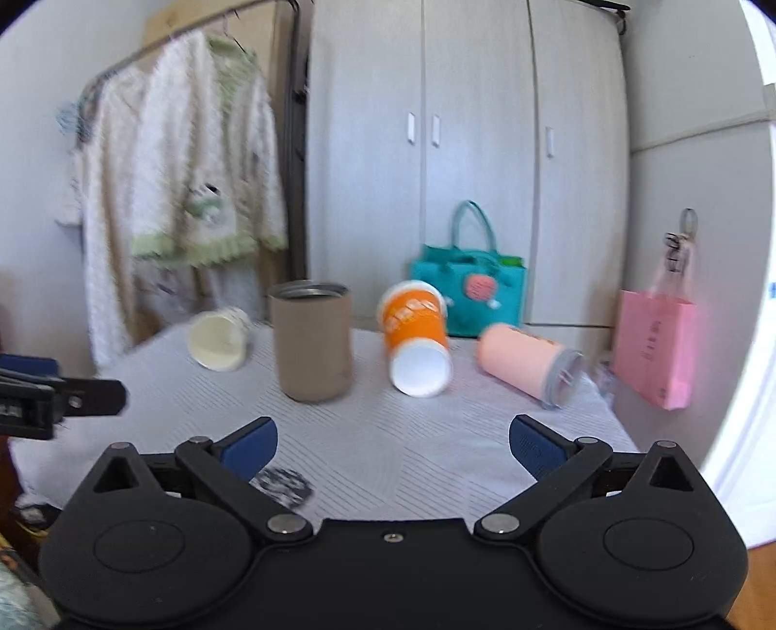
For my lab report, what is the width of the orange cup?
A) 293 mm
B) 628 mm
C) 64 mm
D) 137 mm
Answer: C)
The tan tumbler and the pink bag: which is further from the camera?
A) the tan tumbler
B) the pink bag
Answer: B)
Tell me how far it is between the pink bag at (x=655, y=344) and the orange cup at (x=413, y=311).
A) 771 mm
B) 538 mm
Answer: A)
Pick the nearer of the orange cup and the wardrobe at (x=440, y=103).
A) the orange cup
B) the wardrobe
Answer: A)
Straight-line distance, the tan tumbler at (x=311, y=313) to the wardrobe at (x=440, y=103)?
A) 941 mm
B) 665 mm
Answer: A)
